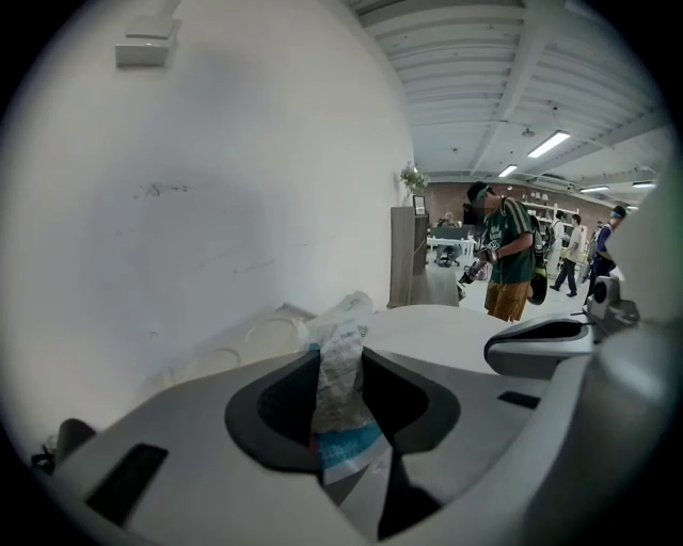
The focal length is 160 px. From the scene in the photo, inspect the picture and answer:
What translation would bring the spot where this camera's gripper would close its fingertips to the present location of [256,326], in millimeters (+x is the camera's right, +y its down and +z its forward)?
(-154, 40, 149)

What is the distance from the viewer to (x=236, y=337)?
231 millimetres

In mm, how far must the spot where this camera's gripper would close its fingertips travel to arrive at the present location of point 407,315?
323

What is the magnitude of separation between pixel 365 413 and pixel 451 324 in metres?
0.350

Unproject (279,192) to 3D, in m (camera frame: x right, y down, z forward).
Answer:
(-0.122, -0.164, 0.293)

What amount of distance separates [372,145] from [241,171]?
0.628 meters

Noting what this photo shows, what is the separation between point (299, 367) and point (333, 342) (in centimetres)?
2.9

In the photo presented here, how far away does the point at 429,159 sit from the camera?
297.5 cm

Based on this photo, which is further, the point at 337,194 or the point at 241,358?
the point at 337,194

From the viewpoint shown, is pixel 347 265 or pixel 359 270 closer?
pixel 347 265

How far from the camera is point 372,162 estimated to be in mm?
612

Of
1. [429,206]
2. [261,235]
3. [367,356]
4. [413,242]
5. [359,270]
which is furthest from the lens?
[429,206]

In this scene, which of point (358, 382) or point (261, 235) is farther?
point (261, 235)

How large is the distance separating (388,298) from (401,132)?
127.4 centimetres

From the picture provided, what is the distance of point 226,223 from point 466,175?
5101 mm

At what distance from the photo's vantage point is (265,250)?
29.0cm

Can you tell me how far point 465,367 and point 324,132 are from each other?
0.631m

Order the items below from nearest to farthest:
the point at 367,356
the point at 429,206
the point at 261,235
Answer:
the point at 367,356
the point at 261,235
the point at 429,206

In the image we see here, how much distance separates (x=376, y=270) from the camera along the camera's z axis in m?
0.767

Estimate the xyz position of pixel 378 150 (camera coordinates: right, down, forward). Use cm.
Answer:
(18.1, -58.3, 64.5)

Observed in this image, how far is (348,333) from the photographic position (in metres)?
0.101

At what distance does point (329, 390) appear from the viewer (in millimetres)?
88

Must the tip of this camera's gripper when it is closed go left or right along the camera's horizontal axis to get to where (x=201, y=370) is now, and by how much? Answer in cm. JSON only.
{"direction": "left", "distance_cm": 19.7}

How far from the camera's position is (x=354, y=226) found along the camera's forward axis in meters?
0.553

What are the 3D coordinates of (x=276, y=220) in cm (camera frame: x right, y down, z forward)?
(-12.6, -10.7, 30.2)

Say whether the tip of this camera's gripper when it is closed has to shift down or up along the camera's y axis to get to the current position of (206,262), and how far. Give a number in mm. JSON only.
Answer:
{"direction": "up", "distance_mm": 70}

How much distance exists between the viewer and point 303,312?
0.281 metres
